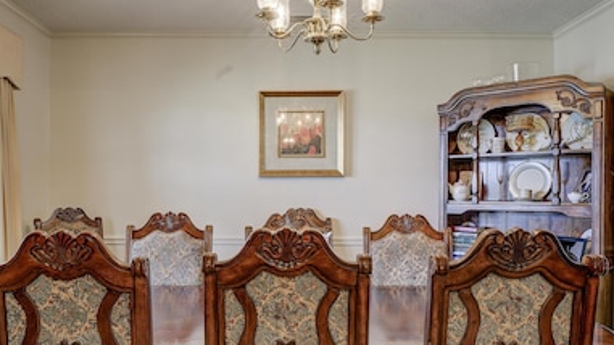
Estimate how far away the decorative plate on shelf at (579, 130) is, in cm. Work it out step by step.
Edges: (576, 111), (576, 149)
True span ≈ 24.4 cm
Span in the image = 149 - 111 = 38 px
Focal length ≈ 510 px
Distance = focal length · true span / span in the image = 510 · 24.4 / 38 = 327.5 cm
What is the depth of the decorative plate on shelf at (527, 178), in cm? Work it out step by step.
Edges: (508, 180), (552, 180)
True span ≈ 30.9 cm
Span in the image = 552 - 508 = 44 px
Distance = focal length · true span / span in the image = 510 · 30.9 / 44 = 358.2 cm
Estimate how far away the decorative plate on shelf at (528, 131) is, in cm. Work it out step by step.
Edges: (504, 131), (551, 131)
True span ≈ 32.2 cm
Span in the image = 551 - 504 = 47 px
Distance = focal length · true span / span in the image = 510 · 32.2 / 47 = 349.4 cm
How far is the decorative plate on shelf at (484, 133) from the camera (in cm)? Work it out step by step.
Edges: (456, 136), (495, 136)
True span ≈ 29.0 cm
Span in the image = 495 - 456 = 39 px
Distance = focal length · true span / span in the image = 510 · 29.0 / 39 = 379.2 cm
